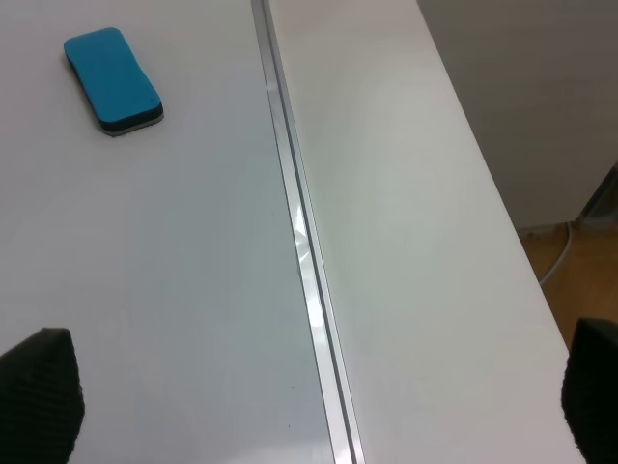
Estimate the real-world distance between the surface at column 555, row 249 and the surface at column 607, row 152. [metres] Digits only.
0.340
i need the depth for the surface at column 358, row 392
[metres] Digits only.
0.399
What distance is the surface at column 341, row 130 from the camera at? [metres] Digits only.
0.565
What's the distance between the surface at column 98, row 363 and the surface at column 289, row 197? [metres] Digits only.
0.203
